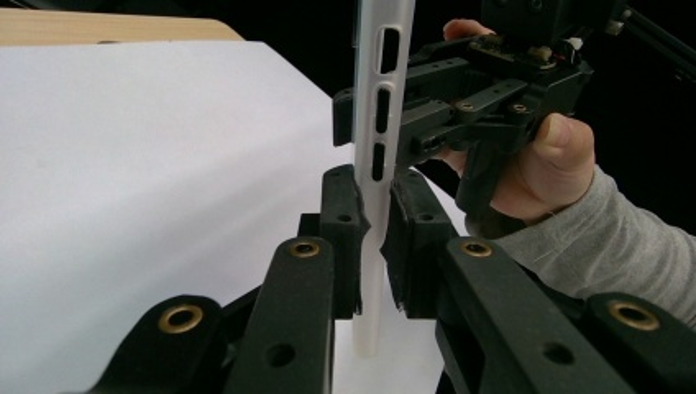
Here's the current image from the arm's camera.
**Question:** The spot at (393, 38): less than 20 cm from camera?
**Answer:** yes

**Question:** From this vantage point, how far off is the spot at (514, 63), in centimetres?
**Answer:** 18.7 cm

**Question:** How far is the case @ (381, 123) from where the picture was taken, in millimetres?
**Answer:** 91 mm

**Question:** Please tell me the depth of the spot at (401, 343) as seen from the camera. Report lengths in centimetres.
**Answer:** 33.1 cm

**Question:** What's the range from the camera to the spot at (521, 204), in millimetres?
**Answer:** 255 mm

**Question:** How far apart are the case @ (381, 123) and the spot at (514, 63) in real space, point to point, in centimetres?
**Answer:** 13.5 cm

